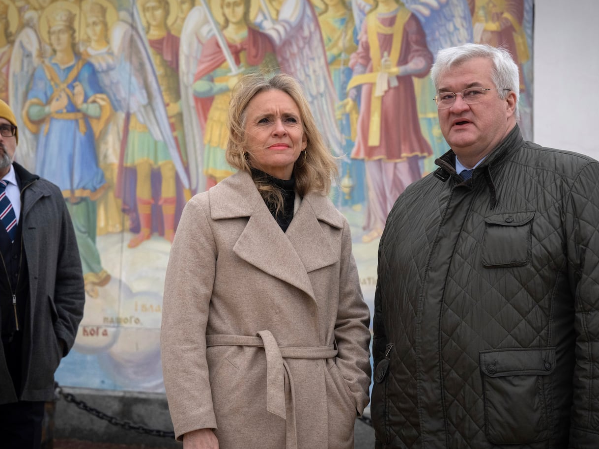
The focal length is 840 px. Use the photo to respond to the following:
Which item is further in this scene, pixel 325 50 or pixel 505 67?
pixel 325 50

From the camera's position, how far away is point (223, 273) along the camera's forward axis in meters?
2.80

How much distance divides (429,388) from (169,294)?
898mm

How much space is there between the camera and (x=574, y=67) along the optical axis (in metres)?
5.73

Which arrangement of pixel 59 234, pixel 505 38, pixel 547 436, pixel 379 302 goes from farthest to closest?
pixel 505 38
pixel 59 234
pixel 379 302
pixel 547 436

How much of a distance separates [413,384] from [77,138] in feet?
16.7

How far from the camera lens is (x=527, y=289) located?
252 cm

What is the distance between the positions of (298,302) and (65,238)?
74.1 inches

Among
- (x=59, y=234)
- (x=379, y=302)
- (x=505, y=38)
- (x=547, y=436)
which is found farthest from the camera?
(x=505, y=38)

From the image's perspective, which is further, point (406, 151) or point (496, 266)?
point (406, 151)

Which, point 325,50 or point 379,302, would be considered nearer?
point 379,302

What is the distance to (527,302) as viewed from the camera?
252 centimetres

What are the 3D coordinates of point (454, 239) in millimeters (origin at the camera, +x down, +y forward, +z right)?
(50, 2686, 501)

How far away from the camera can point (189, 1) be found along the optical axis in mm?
6841

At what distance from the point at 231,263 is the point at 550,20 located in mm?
3928

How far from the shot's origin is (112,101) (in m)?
7.03

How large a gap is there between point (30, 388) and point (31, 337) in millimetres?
241

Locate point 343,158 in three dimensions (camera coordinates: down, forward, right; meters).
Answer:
(-0.50, 6.40, 0.34)

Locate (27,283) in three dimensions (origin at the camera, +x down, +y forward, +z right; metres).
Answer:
(0.28, 3.98, -1.28)

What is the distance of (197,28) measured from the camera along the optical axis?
6.82m

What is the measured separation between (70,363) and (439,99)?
5.09m

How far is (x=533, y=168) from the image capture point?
2672mm

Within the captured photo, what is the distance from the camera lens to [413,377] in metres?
2.69
